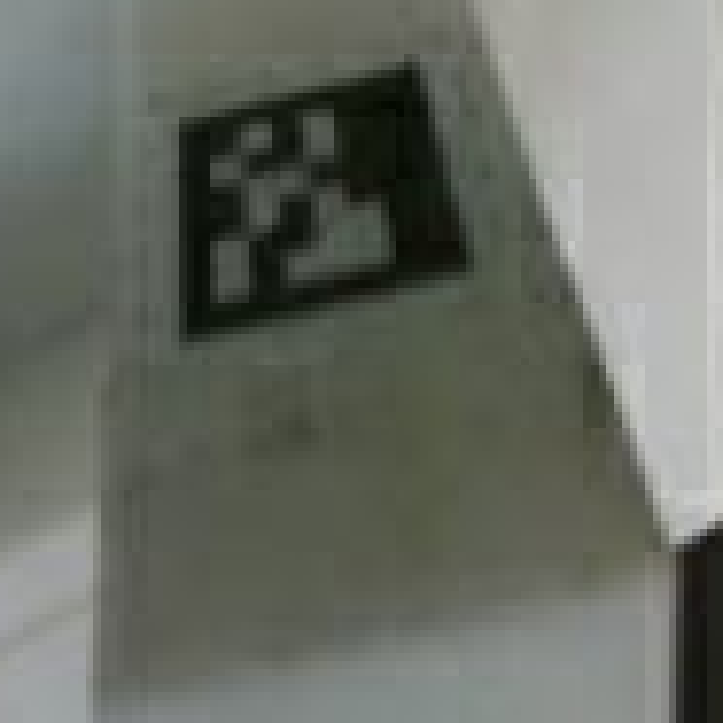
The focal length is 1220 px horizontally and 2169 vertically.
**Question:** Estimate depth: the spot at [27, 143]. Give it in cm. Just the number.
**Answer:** 15.1

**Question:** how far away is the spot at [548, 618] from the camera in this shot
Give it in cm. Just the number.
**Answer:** 6.8

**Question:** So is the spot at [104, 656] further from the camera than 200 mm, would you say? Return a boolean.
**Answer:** False

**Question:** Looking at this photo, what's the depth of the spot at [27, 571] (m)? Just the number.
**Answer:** 0.145

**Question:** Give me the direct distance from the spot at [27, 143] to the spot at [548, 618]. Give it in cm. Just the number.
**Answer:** 10.0

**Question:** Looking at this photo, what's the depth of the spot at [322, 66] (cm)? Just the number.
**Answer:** 10.1

